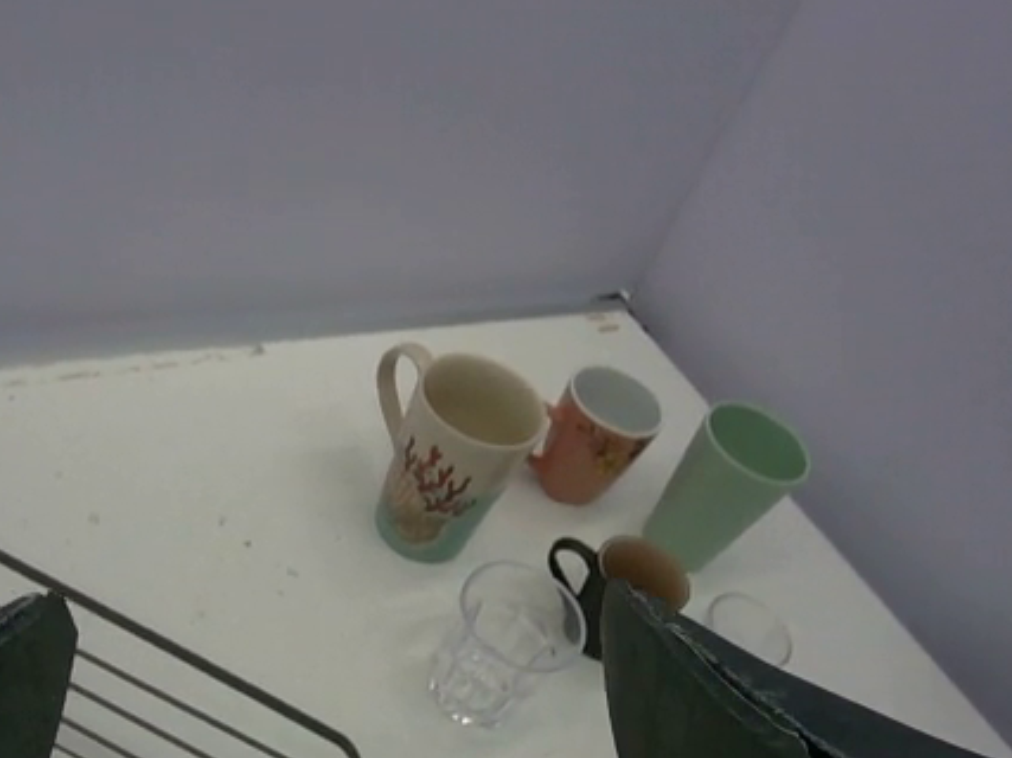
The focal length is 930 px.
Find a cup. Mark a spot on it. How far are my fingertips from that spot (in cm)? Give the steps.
Where the fingertips would meet: pixel (326, 662), depth ≈ 14.8 cm
Cup: pixel (460, 479), depth ≈ 62.2 cm
Forward = object depth - fingertip depth = 62.2 - 14.8 = 47.4 cm
Right of the fingertips ≈ 6.4 cm
Down from the fingertips ≈ -4.4 cm
Straight-line distance = √(forward² + right² + down²) = √(47.4² + 6.4² + (-4.4)²) = 48.0 cm
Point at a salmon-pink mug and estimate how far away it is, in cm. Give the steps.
Position in the image: (607, 418)
Opposite edges: (542, 489), (636, 379)
Apparent size = √((636 - 542)² + (489 - 379)²) = 145 px
Real size ≈ 11.8 cm
Depth = focal length × real size / apparent size = 930 × 11.8 / 145 = 75.7 cm
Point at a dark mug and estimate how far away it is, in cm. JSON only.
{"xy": [629, 560], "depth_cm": 66.4}
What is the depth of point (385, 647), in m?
0.64
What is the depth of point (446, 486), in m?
0.63
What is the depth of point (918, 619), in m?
0.84
